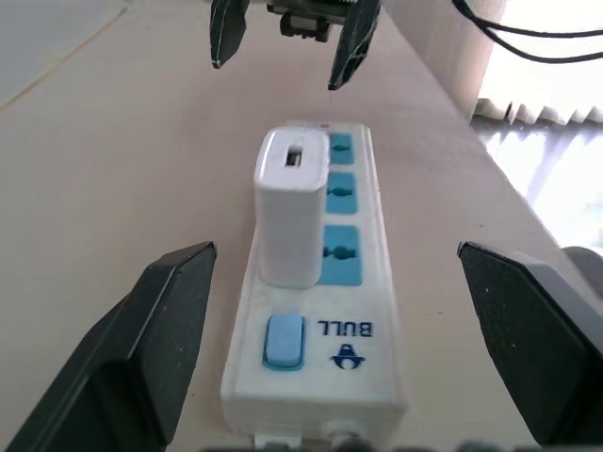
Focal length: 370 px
(1) i need the depth for point (285,239)
Answer in centimeters. Roughly is fine. Spell it out.
Solution: twelve centimetres
(2) Which lies at a shorter distance from the camera: point (553,290) or point (315,377)?
Solution: point (553,290)
(3) In the actual world, point (285,239) is how far from point (252,339)? Answer in centimeters. Roughly is fine. Spell it out.
Solution: three centimetres
(4) Camera distance of point (359,408)? Answer in centimeters. Roughly is fine. Spell it out.
Solution: eleven centimetres
(5) What is the direct line distance between point (290,179) and point (359,408)? Answer in centimeters. Roughly is fine. Spell it out.
Solution: seven centimetres
(6) What distance is there between point (299,253) and point (315,377)? Answer in centimeters. Roughly is fine. Spell it out.
Solution: four centimetres
(7) What depth does the camera see point (252,339) at? Answer in centimeters. Roughly is fine. Spell it out.
Solution: twelve centimetres
